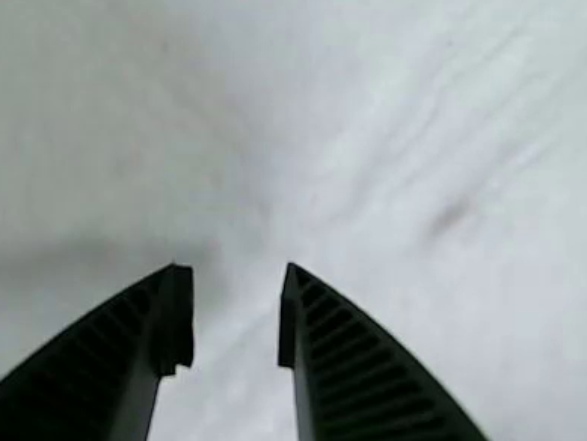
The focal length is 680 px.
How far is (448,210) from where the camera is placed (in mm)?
146

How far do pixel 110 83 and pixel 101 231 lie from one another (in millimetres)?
29

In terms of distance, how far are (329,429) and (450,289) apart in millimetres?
64

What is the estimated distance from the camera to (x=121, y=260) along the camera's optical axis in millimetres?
132

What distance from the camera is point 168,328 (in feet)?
0.39

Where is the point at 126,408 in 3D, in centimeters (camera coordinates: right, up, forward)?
(-2.4, -2.7, 9.7)

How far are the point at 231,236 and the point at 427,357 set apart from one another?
4.8 centimetres

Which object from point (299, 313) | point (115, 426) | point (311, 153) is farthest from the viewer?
point (311, 153)

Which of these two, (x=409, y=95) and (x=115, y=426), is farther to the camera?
(x=409, y=95)

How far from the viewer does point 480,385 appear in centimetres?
14.9

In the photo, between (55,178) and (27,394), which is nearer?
(27,394)

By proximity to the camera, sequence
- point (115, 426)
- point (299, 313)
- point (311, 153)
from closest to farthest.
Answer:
point (115, 426) → point (299, 313) → point (311, 153)

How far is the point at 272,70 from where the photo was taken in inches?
5.39

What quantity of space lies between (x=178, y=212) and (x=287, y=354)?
0.119ft

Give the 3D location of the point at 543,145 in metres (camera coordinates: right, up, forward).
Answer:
(0.053, 0.016, 0.150)

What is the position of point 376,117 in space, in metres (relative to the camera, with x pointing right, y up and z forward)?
(0.017, 0.021, 0.142)

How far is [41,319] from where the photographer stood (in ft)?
0.42

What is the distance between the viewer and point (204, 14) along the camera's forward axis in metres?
0.13

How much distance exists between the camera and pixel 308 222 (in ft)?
0.46

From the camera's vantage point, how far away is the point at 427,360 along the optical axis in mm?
147

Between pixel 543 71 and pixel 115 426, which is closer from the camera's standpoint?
pixel 115 426

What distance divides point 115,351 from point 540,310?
0.301ft

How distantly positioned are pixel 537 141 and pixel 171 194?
78mm
